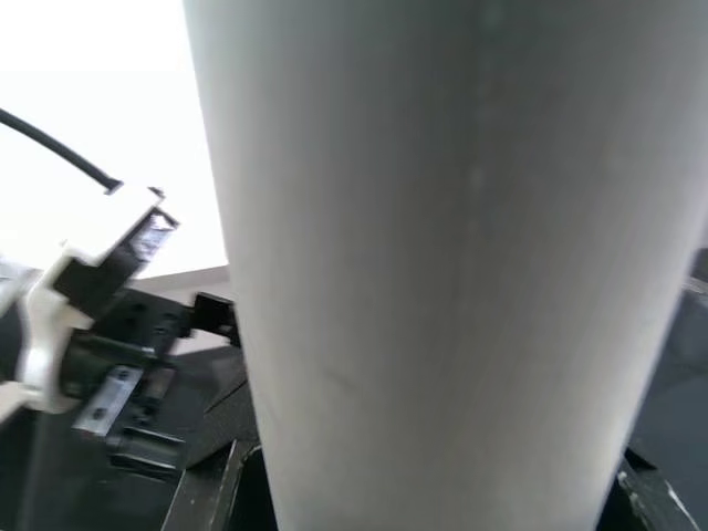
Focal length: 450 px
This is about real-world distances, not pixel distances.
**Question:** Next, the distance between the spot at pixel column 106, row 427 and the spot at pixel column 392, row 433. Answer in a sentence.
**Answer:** They're about 18cm apart.

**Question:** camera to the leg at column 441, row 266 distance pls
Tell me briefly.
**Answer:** Depth: 5cm.

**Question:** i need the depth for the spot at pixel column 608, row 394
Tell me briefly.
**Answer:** Around 6cm.

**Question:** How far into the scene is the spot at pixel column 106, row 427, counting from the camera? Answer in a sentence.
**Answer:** Its depth is about 19cm.

